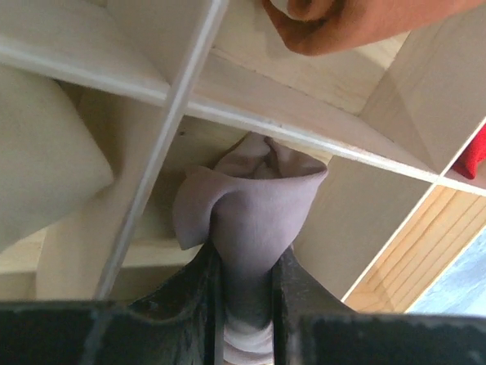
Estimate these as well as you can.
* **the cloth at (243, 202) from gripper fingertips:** 4.6 centimeters.
